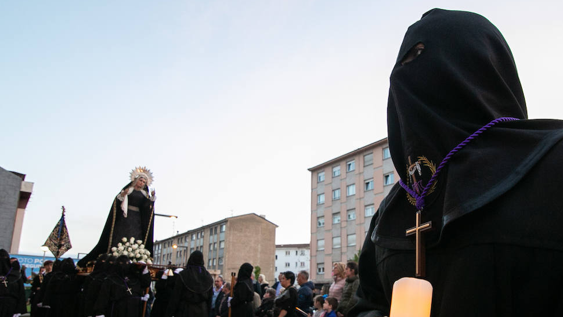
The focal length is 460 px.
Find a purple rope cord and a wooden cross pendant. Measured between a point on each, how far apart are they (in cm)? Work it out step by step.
Purple rope cord: at (447, 159), depth ≈ 85.6 cm
Wooden cross pendant: at (419, 244), depth ≈ 81.7 cm
Gap across the image ≈ 16.4 cm
Depth gap = 85.6 − 81.7 = 3.9 cm
Total distance = √(gap across the image² + depth gap²) = √(16.4² + 3.9²) = 16.9 cm
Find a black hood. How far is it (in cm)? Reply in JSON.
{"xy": [451, 116], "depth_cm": 90.0}
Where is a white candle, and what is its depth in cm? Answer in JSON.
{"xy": [412, 312], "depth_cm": 68.0}
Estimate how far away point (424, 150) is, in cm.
90.8
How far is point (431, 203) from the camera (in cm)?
88.2
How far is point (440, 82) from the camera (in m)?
0.910
